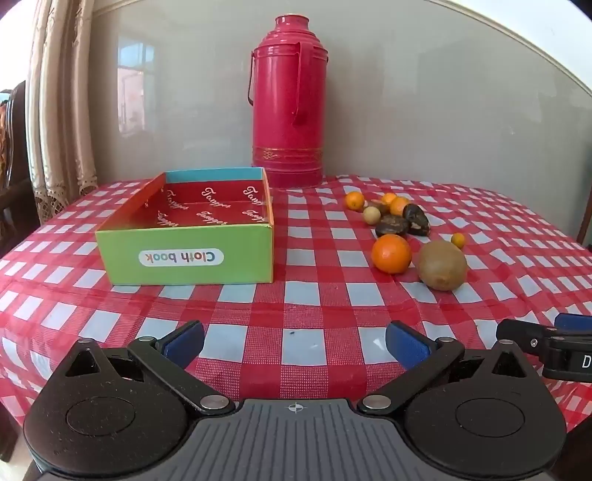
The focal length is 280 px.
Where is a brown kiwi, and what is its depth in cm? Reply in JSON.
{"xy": [440, 264], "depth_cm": 22.7}
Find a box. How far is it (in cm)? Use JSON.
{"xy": [229, 229], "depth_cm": 21.0}
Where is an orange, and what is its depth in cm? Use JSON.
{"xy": [391, 251], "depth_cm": 25.3}
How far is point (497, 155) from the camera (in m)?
0.611
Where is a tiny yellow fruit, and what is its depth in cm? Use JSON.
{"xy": [459, 236], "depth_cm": 31.4}
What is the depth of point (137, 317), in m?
0.193
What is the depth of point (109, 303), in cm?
20.2
